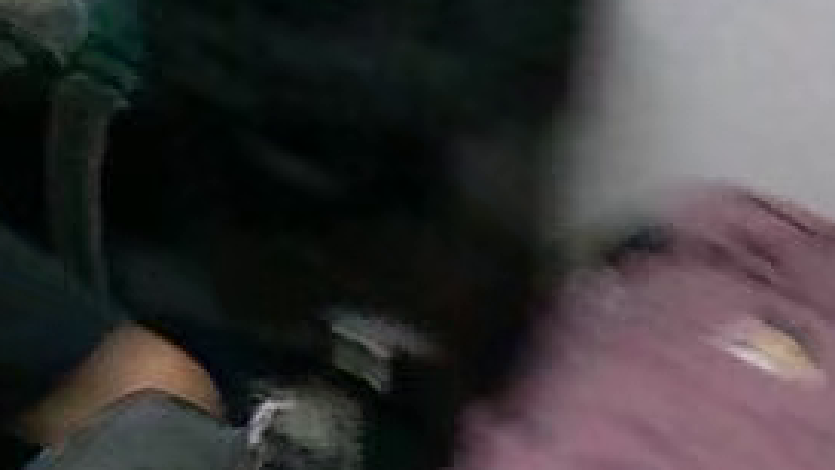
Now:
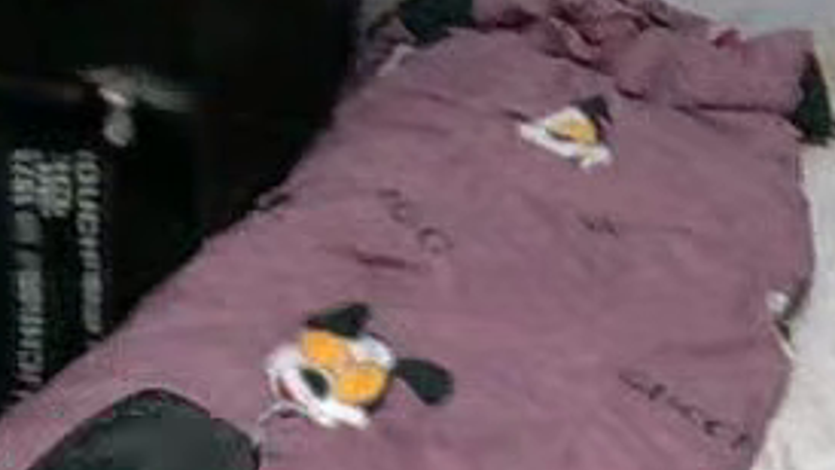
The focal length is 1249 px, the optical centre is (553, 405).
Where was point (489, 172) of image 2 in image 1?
[716, 394]
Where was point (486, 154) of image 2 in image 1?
[710, 378]
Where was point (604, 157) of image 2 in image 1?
[814, 373]
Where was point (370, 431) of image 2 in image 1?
out of view
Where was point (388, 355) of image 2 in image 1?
out of view
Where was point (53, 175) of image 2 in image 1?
[324, 421]
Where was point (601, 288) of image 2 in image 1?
out of view
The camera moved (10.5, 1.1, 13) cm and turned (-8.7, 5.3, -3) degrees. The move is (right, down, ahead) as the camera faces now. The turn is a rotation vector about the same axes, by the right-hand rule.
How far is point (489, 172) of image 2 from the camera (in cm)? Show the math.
In image 1: (716, 394)
Lens distortion: small
With the camera's turn undone = (716, 394) rotated by (8.7, -5.3, 3) degrees = (606, 209)
Parallax in x = 606 - 489 = 117 px
Pixels from centre = 606 - 553 = 53 px
Depth = (focal length * move right - pixels from centre * move ahead) / parallax = (1249 * 10.5 - 53 * 13) / 117 = (13114.5 - 689) / 117 = 12425.5 / 117 = 106.2 cm
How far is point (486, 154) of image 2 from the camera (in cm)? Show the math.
In image 1: (710, 378)
Lens distortion: small
With the camera's turn undone = (710, 378) rotated by (8.7, -5.3, 3) degrees = (601, 192)
Parallax in x = 601 - 486 = 115 px
Pixels from centre = 601 - 553 = 48 px
Depth = (focal length * move right - pixels from centre * move ahead) / parallax = (1249 * 10.5 - 48 * 13) / 115 = (13114.5 - 624) / 115 = 12490.5 / 115 = 108.6 cm
